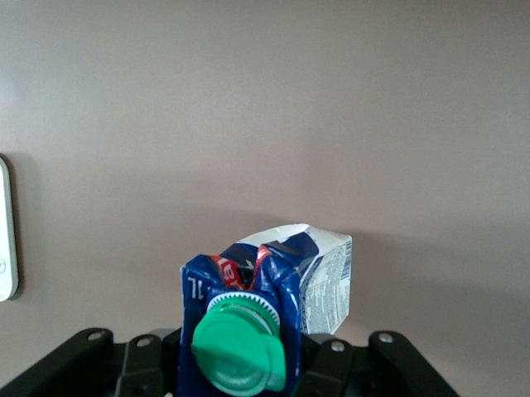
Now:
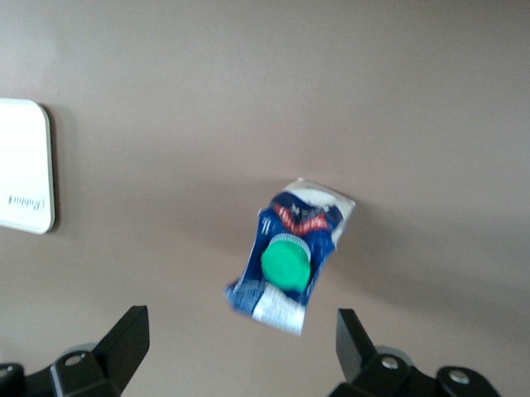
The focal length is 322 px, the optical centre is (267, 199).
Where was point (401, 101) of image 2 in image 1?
[415, 121]
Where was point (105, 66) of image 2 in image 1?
[68, 105]
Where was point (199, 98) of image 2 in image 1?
[175, 133]
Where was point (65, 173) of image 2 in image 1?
[28, 229]
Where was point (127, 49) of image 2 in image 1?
[91, 84]
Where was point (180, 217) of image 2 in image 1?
[161, 273]
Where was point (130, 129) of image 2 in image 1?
[99, 174]
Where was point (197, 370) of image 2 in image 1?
out of view
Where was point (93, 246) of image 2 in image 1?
[64, 313]
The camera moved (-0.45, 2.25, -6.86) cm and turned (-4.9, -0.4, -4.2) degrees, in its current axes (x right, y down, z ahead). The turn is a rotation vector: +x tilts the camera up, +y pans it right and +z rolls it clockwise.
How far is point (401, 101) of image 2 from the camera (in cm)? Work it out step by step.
Same point in image 1: (415, 121)
Lens distortion: small
Corrected for the turn = (415, 121) rotated by (4.9, 0.4, 4.2) degrees = (428, 102)
Parallax in x = 428 − 401 = 27 px
Pixels from centre = 428 − 267 = 161 px
Depth = (focal length × move right − pixels from centre × move ahead) / parallax = (322 × (-0.45) − 161 × (-6.86)) / 27 = (-144.9 − (-1104.46)) / 27 = 959.56 / 27 = 35.5 cm
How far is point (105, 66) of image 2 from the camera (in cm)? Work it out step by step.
Same point in image 1: (68, 105)
Lens distortion: small
Corrected for the turn = (68, 105) rotated by (4.9, 0.4, 4.2) degrees = (74, 60)
Parallax in x = 74 − 105 = -31 px
Pixels from centre = 74 − 267 = -193 px
Depth = (focal length × move right − pixels from centre × move ahead) / parallax = (322 × (-0.45) − (-193) × (-6.86)) / (-31) = (-144.9 − 1323.98) / (-31) = -1468.88 / (-31) = 47.4 cm
